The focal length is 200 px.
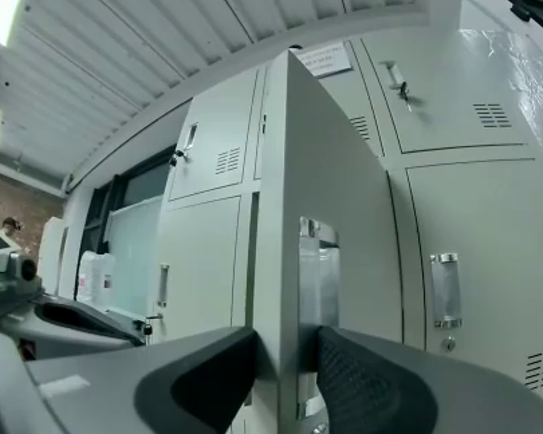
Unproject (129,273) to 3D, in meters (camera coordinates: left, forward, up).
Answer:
(1.586, 1.972, -0.607)

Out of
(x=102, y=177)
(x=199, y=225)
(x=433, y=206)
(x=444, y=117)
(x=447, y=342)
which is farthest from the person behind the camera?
(x=102, y=177)

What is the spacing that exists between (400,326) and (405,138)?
309mm

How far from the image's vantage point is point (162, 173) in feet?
7.45

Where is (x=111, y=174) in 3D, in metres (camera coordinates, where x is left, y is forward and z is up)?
(2.499, 2.752, 0.686)

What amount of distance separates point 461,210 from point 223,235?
1.411ft

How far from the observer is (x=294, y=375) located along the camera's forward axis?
88mm

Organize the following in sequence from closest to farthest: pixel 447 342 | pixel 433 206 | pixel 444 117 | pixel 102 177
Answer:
pixel 447 342
pixel 433 206
pixel 444 117
pixel 102 177

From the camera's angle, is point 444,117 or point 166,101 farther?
point 166,101

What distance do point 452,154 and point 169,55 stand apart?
2061mm

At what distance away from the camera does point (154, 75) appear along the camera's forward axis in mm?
1568

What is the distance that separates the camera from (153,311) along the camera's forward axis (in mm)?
455

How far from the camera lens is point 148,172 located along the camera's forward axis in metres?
2.49

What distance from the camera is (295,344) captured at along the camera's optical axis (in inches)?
3.61

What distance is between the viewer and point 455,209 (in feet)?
0.78

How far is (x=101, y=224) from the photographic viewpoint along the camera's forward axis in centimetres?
252.9

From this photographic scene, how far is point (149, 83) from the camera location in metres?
1.64

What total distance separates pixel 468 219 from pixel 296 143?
29.7cm

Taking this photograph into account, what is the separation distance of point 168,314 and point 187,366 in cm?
46.5

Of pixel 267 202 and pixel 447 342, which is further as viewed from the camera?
pixel 447 342

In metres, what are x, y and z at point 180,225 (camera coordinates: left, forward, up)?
(0.230, 0.492, -0.020)

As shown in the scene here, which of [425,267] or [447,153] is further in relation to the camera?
[447,153]

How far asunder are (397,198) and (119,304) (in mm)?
2756
